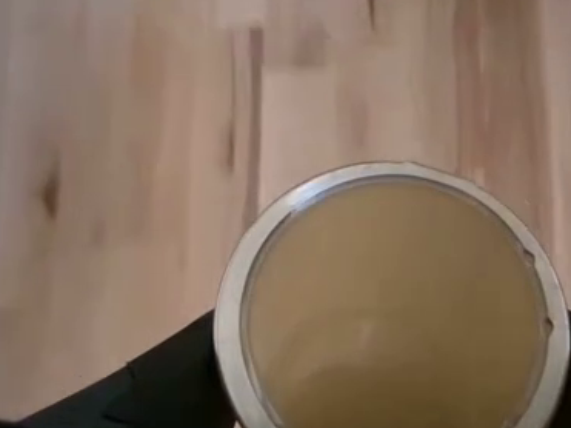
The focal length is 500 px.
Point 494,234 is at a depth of 3.4 inches.
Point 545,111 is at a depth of 11.2 inches.
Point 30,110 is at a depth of 13.8 inches.
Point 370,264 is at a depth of 3.7 inches.
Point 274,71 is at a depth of 12.7 inches.
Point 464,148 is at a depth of 11.5 inches.
